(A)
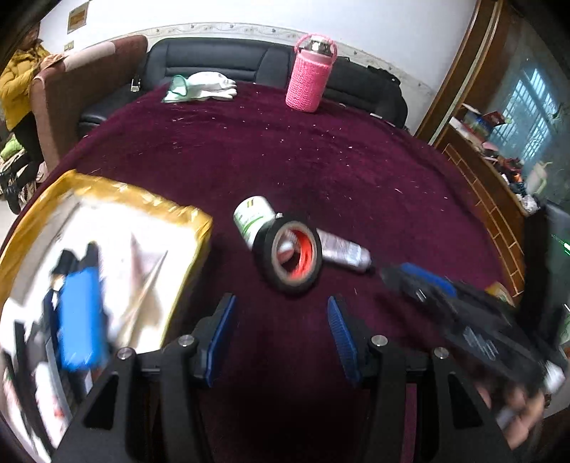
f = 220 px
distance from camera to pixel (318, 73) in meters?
That's 0.360 m.
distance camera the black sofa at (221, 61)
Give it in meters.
Depth: 0.974 m.
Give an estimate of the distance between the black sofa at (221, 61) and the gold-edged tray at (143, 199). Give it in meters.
Estimated: 1.375 m.
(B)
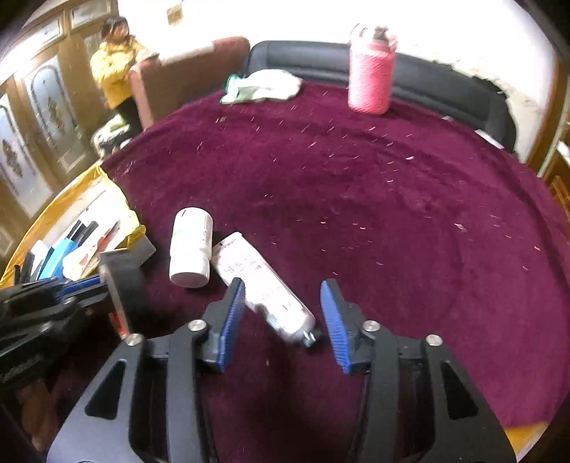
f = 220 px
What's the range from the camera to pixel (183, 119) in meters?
Roughly 0.374 m.
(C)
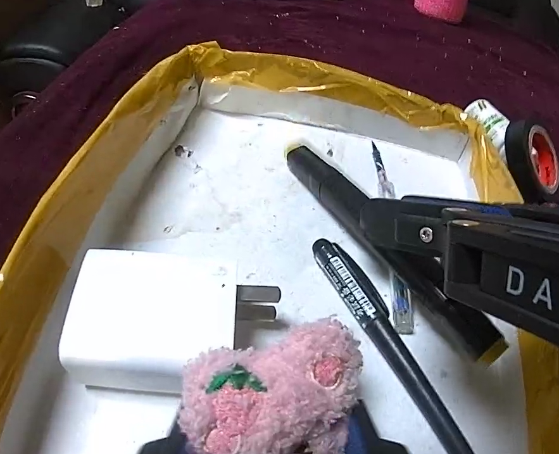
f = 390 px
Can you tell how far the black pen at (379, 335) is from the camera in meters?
Depth: 0.144 m.
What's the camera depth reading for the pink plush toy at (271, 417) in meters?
It's about 0.092 m away.
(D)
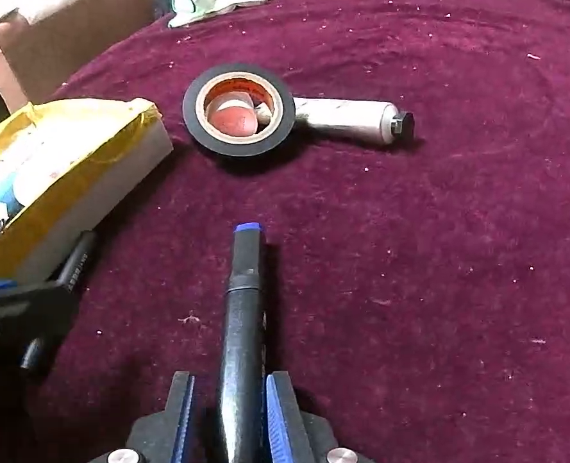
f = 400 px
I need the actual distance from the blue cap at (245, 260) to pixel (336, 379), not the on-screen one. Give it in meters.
0.056 m or so.
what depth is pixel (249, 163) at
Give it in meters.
Approximately 0.222 m.
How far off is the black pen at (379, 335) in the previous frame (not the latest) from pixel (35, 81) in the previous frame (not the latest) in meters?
Roughly 1.317 m.
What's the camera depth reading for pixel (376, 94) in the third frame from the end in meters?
Pixel (376, 94) in the third frame from the end sits about 0.312 m away.
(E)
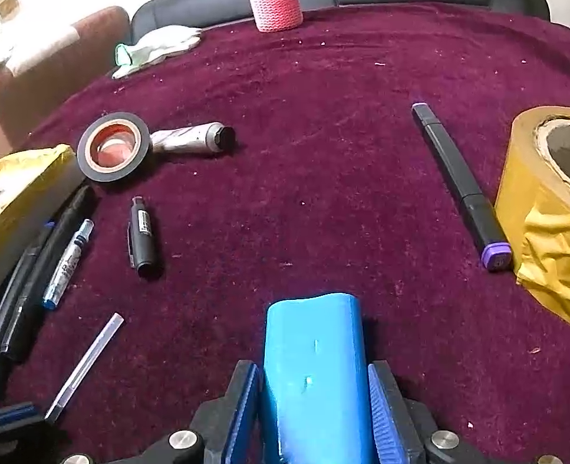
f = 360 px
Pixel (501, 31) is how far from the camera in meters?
About 0.394 m from the camera.
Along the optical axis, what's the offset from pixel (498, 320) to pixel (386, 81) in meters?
It's 0.179 m farther away.
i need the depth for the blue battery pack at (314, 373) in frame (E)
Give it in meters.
Close to 0.108 m.
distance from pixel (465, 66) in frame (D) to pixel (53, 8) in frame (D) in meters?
roughly 1.489 m
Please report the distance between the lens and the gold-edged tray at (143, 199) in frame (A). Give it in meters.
That's 0.156 m.
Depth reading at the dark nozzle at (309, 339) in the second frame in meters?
The camera is 0.120 m from the dark nozzle at (309, 339) in the second frame.
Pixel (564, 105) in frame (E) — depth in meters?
The camera is 0.239 m from pixel (564, 105) in frame (E).
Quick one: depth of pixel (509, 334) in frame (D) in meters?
The depth is 0.121 m.
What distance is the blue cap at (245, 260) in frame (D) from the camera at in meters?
0.150 m from the camera.
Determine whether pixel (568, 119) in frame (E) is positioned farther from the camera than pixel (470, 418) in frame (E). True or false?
true
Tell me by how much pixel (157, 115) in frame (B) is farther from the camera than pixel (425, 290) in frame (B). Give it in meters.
Something like 0.901 m.
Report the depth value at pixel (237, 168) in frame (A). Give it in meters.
Pixel (237, 168) in frame (A) sits about 0.264 m away.
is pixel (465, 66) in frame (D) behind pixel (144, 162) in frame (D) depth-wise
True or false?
true
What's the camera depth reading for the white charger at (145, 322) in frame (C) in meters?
About 0.113 m.
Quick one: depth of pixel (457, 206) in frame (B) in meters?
Around 0.197 m.
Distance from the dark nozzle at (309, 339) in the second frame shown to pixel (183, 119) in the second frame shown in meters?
Roughly 0.447 m.
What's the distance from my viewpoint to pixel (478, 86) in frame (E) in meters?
Around 0.277 m.
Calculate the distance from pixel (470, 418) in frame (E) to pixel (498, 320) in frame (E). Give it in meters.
About 0.044 m, straight-line.
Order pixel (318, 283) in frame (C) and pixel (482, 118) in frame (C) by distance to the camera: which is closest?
Should be pixel (318, 283) in frame (C).
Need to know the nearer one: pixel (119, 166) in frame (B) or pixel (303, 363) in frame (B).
It's pixel (303, 363) in frame (B).
